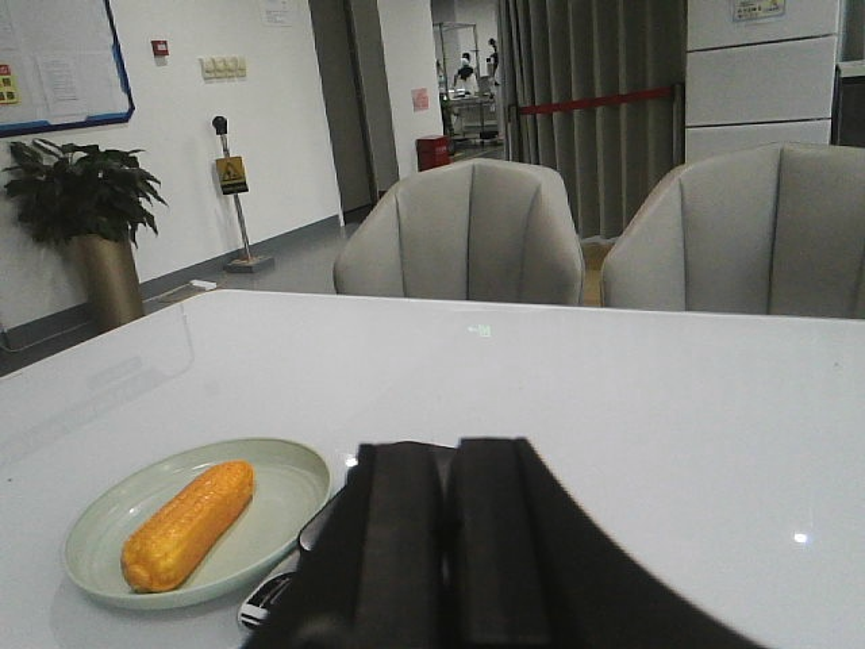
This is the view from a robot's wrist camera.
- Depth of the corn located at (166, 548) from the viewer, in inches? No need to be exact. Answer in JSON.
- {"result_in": 18}
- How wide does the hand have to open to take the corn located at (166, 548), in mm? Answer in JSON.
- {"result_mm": 45}
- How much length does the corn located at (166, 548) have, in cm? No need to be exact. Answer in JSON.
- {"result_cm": 13}
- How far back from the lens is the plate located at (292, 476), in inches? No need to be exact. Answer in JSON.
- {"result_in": 22}
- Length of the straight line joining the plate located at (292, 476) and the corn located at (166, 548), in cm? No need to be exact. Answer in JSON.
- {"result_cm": 13}
